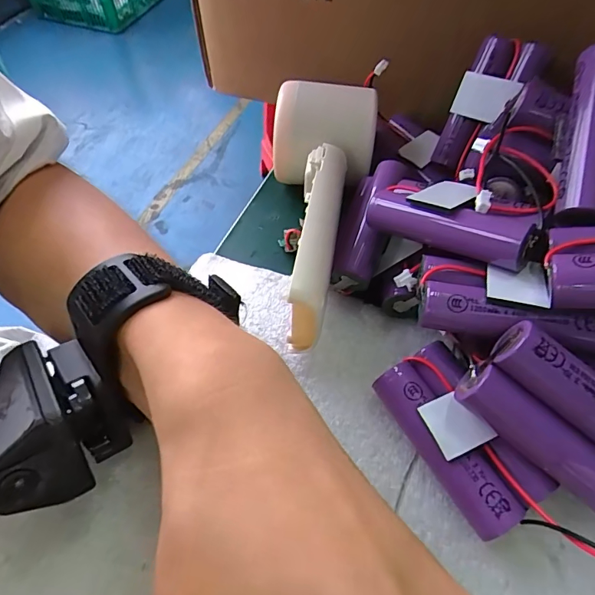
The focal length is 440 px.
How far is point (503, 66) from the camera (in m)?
0.222
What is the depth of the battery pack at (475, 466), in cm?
16.6
